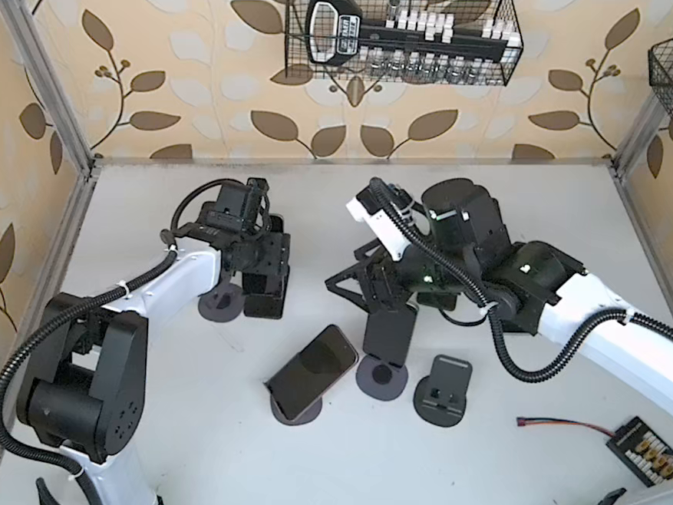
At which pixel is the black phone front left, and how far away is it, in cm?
(297, 384), 85.2 cm
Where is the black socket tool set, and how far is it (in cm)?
(427, 42), 83.9 cm
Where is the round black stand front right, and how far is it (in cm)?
(440, 396), 84.3 cm
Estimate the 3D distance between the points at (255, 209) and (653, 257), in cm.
84.1
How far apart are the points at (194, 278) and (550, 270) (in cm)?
37.1
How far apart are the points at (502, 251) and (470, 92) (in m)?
0.626
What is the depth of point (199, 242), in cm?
67.2
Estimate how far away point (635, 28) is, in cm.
101.6
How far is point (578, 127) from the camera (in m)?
1.195
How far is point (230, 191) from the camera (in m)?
0.753
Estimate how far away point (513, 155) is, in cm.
126.0
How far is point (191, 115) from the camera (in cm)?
118.0
